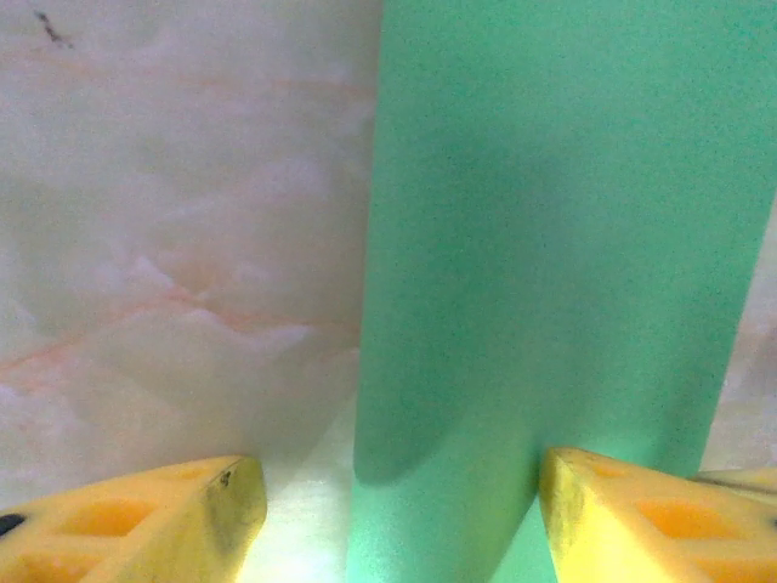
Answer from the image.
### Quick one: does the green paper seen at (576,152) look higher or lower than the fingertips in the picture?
Higher

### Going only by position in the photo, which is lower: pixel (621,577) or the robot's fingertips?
Pixel (621,577)

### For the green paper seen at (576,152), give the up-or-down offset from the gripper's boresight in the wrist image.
Up by 53mm

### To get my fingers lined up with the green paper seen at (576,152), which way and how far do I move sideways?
Right by 32mm

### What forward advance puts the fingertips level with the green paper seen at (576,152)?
18mm

